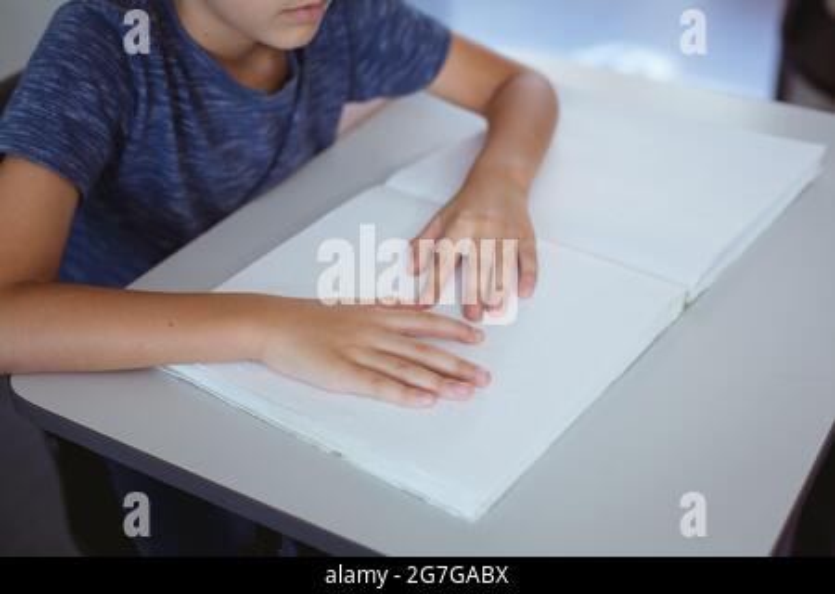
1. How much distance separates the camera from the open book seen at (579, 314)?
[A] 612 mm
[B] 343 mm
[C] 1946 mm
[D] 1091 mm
[D] 1091 mm
